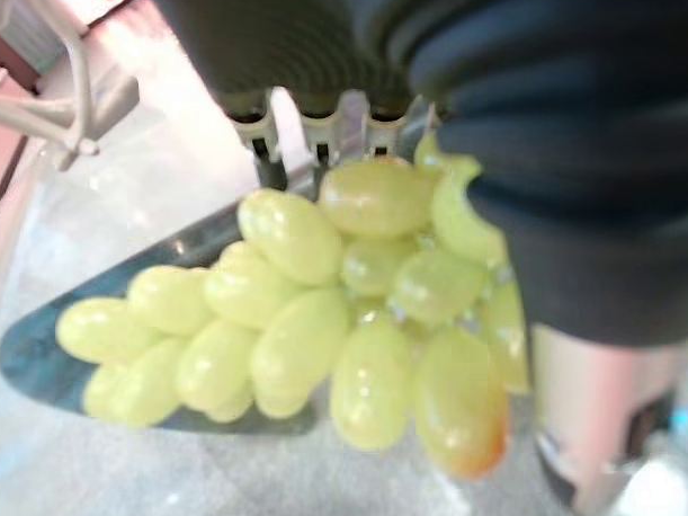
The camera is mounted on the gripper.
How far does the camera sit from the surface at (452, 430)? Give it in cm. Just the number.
6.7
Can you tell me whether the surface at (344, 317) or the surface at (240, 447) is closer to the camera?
surface at (344, 317)
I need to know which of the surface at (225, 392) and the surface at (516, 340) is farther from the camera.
surface at (225, 392)
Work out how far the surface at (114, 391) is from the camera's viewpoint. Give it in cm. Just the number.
9.9
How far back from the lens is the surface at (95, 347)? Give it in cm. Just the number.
9.8
